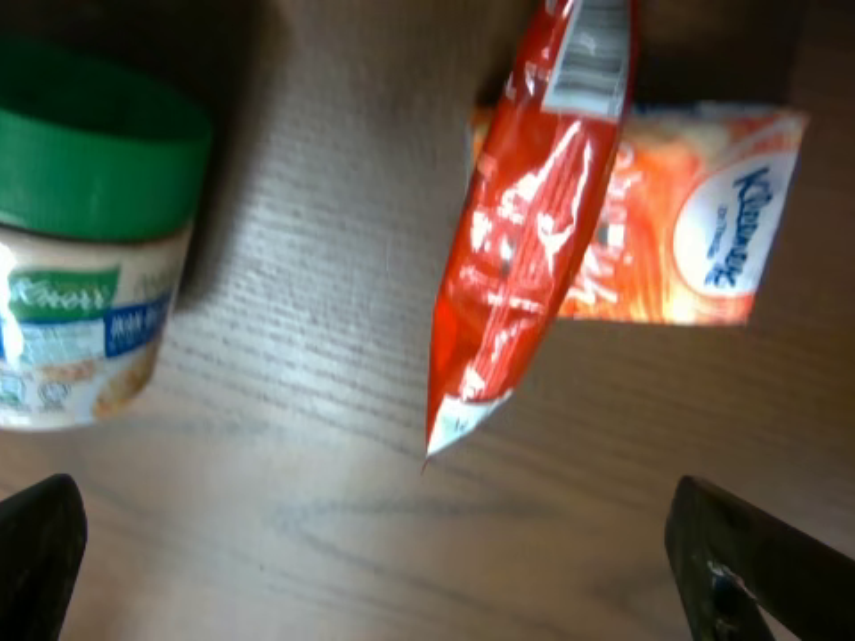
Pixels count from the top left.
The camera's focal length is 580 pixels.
- the red sachet at (x=529, y=214) forward distance from tips along the approach axis: 6cm.
- jaws-to-green lid translation: Left 6cm, up 6cm, forward 4cm.
- hand lateral shift for the red sachet at (x=529, y=214): Right 4cm.
- wrist cam up-down from the gripper axis to the red sachet at (x=529, y=214): Up 4cm.
